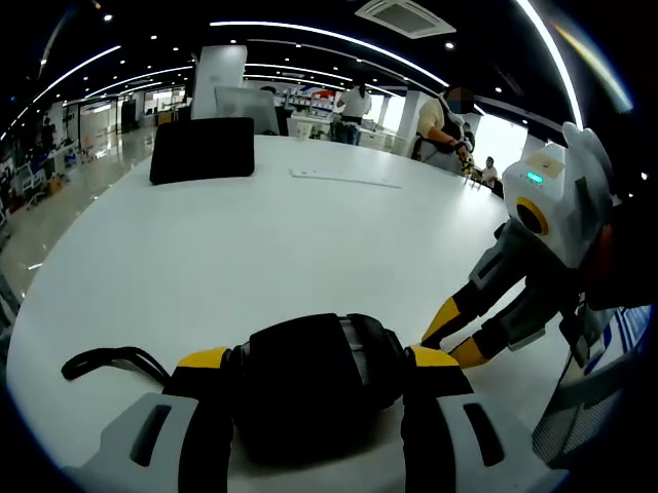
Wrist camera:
The actual distance between the flat black tablet at [203, 151] and the spot at pixel [407, 194] is close to 50 cm.
Judging by eye, the flat black tablet at [203, 151] is 36 cm from the camera.
From the viewpoint of this photo, the spot at pixel [297, 162] is 57 cm away.
Comparing the spot at pixel [423, 263] and the spot at pixel [218, 305], the more distant object is the spot at pixel [423, 263].
In the comparison between the counter at [257, 237] and the spot at pixel [339, 168], the closer to the camera is the counter at [257, 237].
